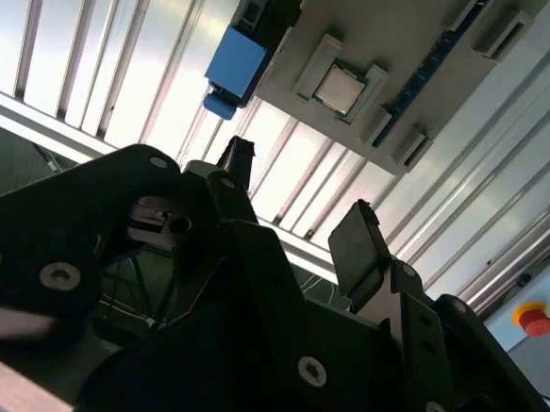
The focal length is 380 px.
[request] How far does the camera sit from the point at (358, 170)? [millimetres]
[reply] Roughly 379 millimetres.
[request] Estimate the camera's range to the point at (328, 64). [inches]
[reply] Maybe 12.4 inches.
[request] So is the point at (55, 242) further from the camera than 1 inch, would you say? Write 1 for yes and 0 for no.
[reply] 1
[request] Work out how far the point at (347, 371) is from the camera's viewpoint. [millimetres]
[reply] Roughly 76 millimetres from the viewpoint.
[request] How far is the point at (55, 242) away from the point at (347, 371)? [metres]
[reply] ~0.062 metres
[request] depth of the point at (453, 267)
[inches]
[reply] That's 17.0 inches.
